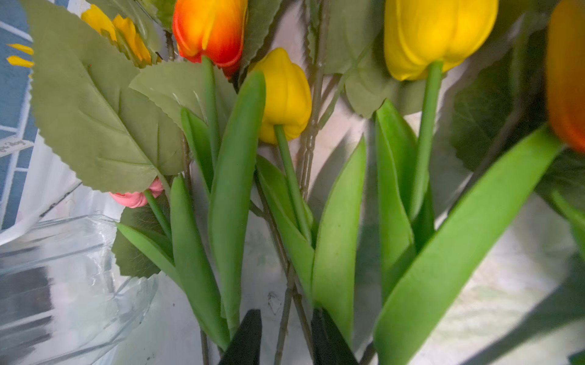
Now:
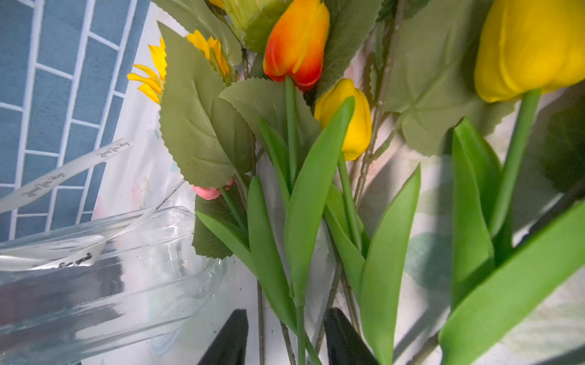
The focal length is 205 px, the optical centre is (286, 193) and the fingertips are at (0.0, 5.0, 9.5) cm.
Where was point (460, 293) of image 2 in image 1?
[385, 286]
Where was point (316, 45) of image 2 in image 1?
[226, 13]
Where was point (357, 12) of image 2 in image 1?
out of view
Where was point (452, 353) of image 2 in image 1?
[385, 357]
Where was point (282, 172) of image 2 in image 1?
[202, 165]
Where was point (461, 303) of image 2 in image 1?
[388, 298]
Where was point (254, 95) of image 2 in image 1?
[170, 82]
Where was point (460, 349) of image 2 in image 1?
[391, 351]
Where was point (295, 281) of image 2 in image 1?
[225, 297]
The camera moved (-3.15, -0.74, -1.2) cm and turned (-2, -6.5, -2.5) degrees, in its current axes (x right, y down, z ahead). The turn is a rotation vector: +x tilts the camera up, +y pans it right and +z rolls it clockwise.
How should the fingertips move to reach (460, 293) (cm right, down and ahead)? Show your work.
In image 1: (385, 286)
Lens distortion: small
With the camera's turn undone = (385, 286) rotated by (2, 6.5, 2.5) degrees = (409, 288)
Disparity in x = 409 - 460 = -51 px
Pixels from centre = 409 - 286 = 123 px
Depth = (focal length * move right - pixels from centre * move ahead) / disparity = (205 * (-3.15) - 123 * (-1.2)) / (-51) = (-645.75 - (-147.6)) / (-51) = -498.15 / (-51) = 9.8 cm
Right of the camera: about 8.3 cm
Down from the camera: about 4.4 cm
Offset = (right, down, depth) - fingertips = (8.3, 4.4, 9.8) - (0.0, 5.0, 9.5) = (8.3, -0.6, 0.3) cm
Would the fingertips close on that exact spot? no
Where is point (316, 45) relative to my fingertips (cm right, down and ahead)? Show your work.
In image 1: (226, 13)
Lens distortion: small
With the camera's turn undone = (226, 13) rotated by (2, 6.5, 2.5) degrees = (257, 3)
Disparity in x = 257 - 316 = -59 px
Pixels from centre = 257 - 286 = -29 px
Depth = (focal length * move right - pixels from centre * move ahead) / disparity = (205 * (-3.15) - (-29) * (-1.2)) / (-59) = (-645.75 - 34.8) / (-59) = -680.55 / (-59) = 11.5 cm
Right of the camera: about 1.7 cm
Down from the camera: about -7.8 cm
Offset = (right, down, depth) - fingertips = (1.7, -7.8, 11.5) - (0.0, 5.0, 9.5) = (1.7, -12.8, 2.0) cm
Would the fingertips close on that exact spot? no
